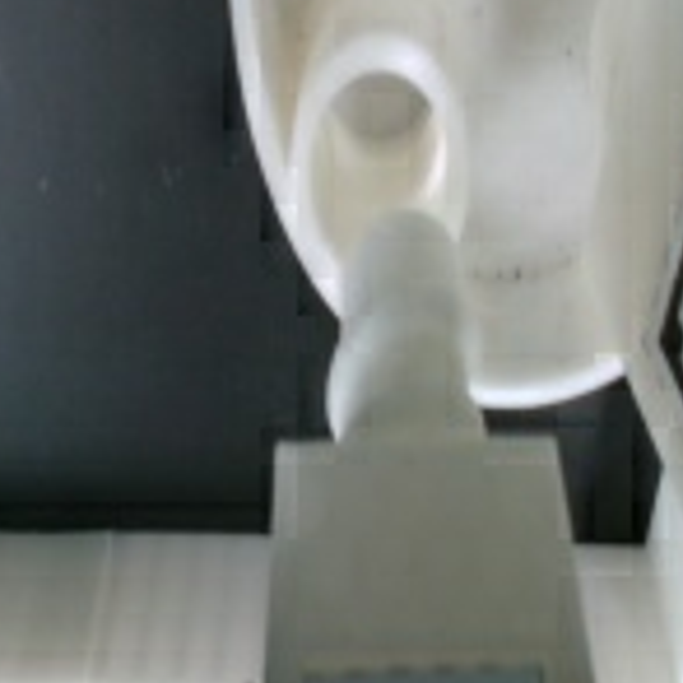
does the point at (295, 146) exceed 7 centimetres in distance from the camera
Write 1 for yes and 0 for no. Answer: 1
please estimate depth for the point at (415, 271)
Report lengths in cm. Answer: 9.7 centimetres
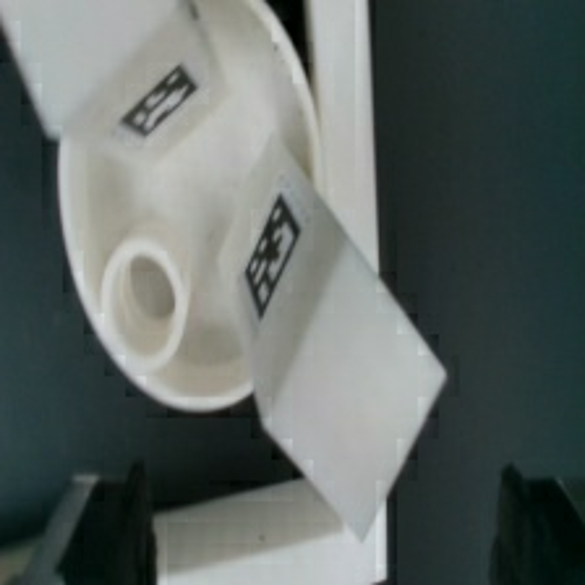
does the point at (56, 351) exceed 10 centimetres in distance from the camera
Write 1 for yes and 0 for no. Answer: 1
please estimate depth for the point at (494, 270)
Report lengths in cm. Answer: 21.1 centimetres
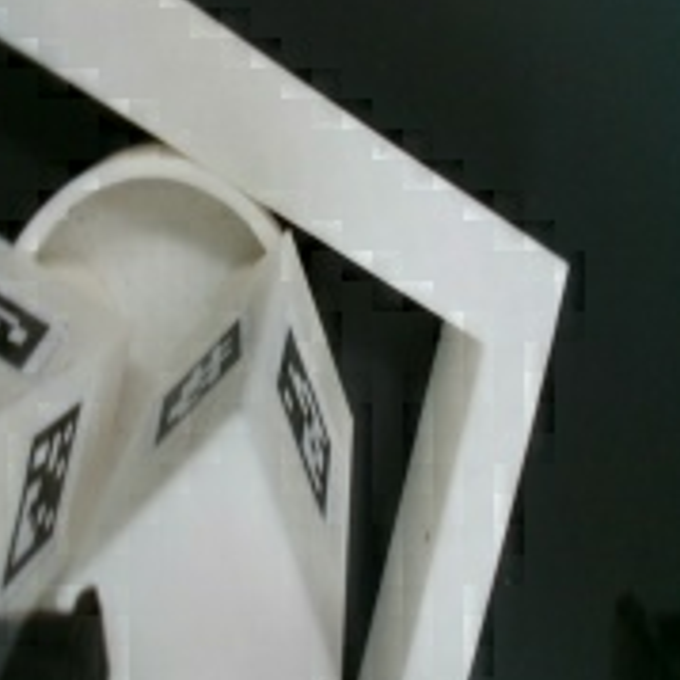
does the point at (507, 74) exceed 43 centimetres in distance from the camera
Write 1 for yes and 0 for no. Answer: 0
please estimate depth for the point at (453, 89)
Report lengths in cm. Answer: 19.5 centimetres
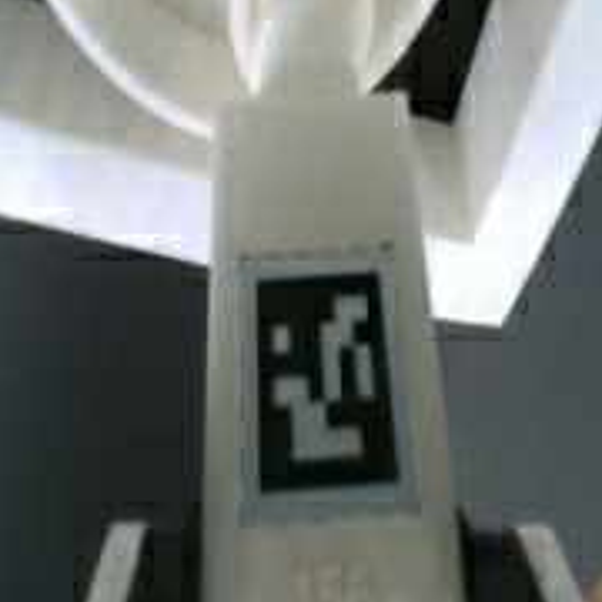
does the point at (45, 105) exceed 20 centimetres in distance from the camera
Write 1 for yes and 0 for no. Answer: 0
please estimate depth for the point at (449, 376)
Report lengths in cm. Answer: 22.7 centimetres
